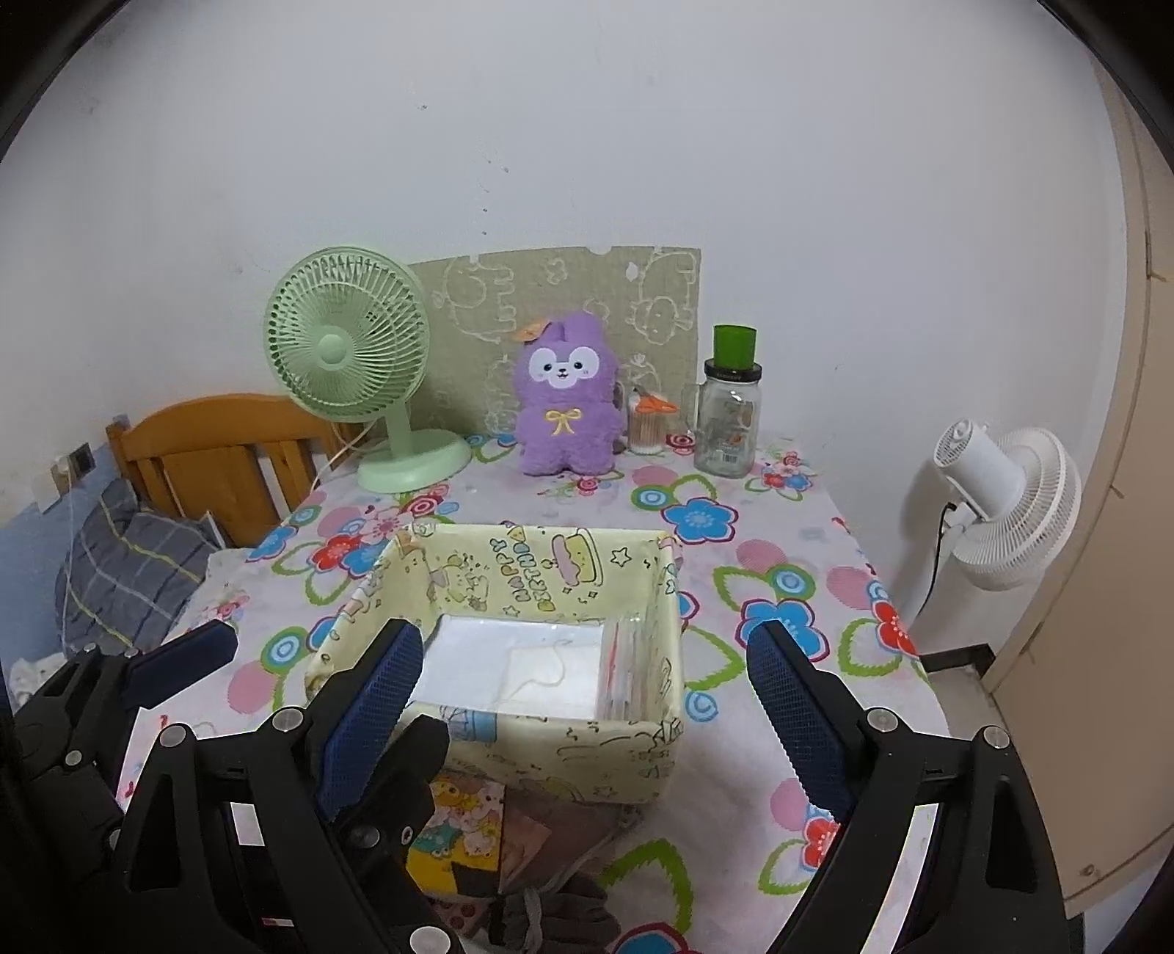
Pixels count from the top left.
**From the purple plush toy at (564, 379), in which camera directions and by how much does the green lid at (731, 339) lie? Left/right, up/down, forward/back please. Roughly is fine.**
20 centimetres right; 3 centimetres up; 8 centimetres back

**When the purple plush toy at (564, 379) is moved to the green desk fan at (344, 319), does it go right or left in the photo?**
Left

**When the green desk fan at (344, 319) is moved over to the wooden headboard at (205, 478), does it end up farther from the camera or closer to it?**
Farther

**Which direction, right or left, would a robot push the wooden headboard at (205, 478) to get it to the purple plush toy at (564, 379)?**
Right

